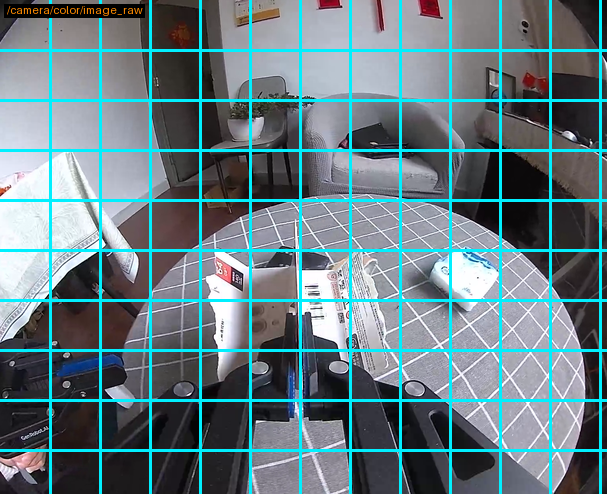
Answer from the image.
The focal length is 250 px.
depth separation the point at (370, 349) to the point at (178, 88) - 169.8 centimeters
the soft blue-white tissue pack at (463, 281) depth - 19.2 centimeters
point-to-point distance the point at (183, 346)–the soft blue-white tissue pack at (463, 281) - 25.8 centimeters
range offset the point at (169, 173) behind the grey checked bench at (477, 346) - 193.1 centimeters
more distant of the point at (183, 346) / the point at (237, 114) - The point at (237, 114)
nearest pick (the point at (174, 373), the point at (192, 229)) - The point at (174, 373)
